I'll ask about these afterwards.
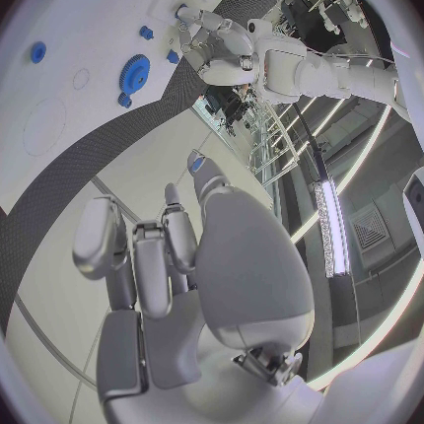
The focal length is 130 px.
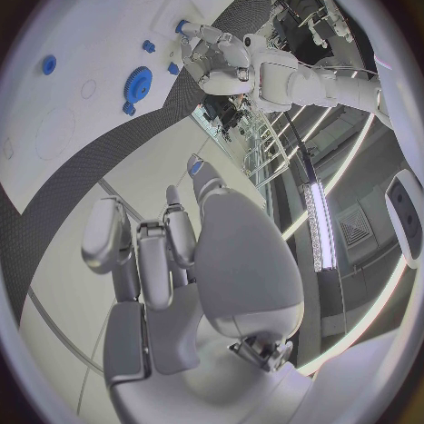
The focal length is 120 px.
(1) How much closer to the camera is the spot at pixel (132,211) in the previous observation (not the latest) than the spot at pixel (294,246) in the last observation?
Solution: 1365 millimetres
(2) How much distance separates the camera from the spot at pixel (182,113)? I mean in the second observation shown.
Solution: Around 555 millimetres
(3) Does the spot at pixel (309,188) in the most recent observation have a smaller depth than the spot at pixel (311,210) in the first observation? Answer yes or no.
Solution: Yes
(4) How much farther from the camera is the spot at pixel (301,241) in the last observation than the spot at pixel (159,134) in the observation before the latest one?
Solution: 1086 millimetres
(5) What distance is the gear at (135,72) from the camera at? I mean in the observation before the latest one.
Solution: Around 152 millimetres
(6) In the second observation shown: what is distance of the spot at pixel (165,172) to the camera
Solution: Around 894 millimetres
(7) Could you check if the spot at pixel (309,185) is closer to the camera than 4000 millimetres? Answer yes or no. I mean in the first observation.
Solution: Yes
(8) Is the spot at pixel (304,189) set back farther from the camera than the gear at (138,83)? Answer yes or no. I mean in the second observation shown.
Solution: Yes
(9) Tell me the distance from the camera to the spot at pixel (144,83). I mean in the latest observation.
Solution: Around 158 millimetres
